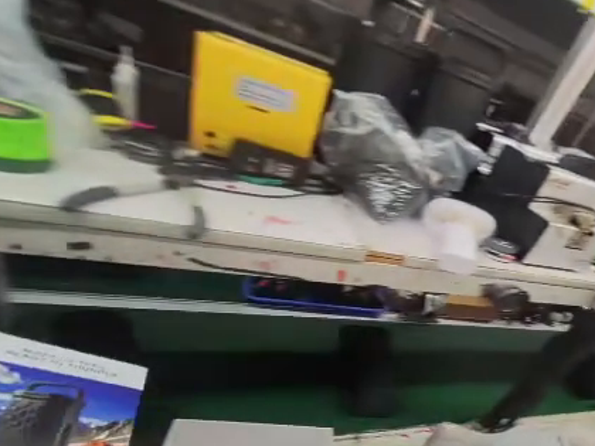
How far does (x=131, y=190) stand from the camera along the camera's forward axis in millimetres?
467

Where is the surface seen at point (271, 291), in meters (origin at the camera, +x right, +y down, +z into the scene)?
(-0.066, 0.204, 1.103)

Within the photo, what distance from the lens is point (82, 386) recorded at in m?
0.410

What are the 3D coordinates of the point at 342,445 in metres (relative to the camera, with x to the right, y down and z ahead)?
(0.048, 0.460, 0.648)

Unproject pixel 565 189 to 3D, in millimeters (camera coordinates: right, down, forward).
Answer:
(323, -69, 532)

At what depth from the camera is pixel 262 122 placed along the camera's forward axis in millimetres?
595

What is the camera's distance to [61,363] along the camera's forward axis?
0.434m

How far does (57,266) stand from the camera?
117.9 cm

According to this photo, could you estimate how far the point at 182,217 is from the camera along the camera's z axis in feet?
1.393

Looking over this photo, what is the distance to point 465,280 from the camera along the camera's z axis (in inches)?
20.18

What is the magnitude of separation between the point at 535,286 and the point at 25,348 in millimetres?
513

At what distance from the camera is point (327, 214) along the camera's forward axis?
548 mm

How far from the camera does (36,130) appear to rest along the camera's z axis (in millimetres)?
460

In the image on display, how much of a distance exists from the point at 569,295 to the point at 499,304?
100 millimetres
